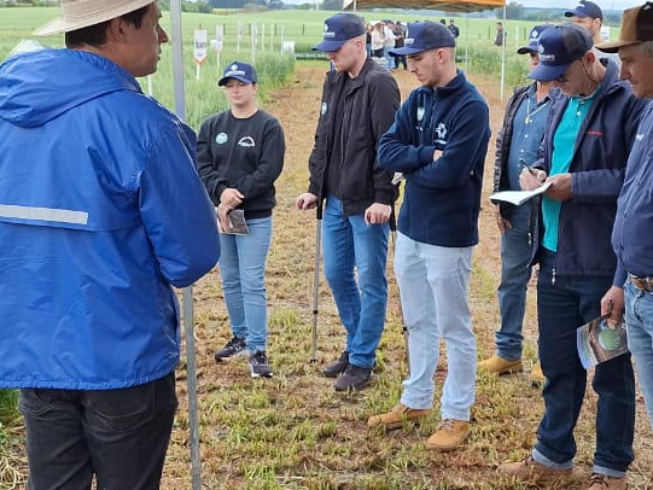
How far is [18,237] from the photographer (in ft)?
7.92

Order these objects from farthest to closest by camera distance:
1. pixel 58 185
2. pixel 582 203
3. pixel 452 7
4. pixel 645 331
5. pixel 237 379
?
pixel 452 7 → pixel 237 379 → pixel 582 203 → pixel 645 331 → pixel 58 185

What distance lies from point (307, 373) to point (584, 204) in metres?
2.51

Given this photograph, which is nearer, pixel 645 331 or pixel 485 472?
pixel 645 331

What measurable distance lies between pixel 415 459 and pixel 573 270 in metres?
1.32

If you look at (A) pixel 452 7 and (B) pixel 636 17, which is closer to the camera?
(B) pixel 636 17

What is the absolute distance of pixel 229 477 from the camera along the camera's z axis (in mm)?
4317

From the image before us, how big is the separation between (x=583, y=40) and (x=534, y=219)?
1284 millimetres

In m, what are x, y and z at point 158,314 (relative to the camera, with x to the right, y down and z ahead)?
(-0.44, 0.18, 2.51)

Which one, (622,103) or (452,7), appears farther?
(452,7)

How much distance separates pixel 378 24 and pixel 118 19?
26.8 m

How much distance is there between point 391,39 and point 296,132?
466 inches

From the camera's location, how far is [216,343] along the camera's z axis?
621 cm

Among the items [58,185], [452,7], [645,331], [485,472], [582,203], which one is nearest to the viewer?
[58,185]

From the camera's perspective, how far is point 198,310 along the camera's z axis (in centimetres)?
709

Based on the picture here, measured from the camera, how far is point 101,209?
7.70 feet

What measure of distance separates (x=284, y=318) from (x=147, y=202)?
4450 mm

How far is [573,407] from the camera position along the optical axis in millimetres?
3989

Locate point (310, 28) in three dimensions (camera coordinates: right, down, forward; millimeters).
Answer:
(-1213, -17081, 69387)

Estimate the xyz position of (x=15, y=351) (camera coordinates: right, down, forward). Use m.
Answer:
(-0.79, 0.26, 2.45)

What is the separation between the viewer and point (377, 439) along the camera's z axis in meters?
4.61

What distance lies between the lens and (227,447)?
4593mm

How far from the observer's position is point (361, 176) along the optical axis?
495 centimetres
